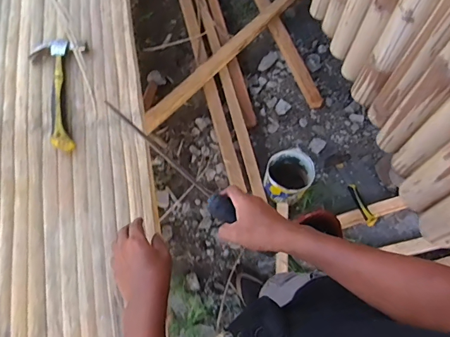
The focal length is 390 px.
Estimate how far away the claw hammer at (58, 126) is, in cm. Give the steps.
Opposite edges: (67, 39), (53, 147)
True size across the line of sight ~ 21.5 cm
Size in pixels = sqrt((67 - 53)**2 + (147 - 39)**2) = 109 px
Depth = focal length * true size / size in pixels = 390 * 21.5 / 109 = 76.9 cm
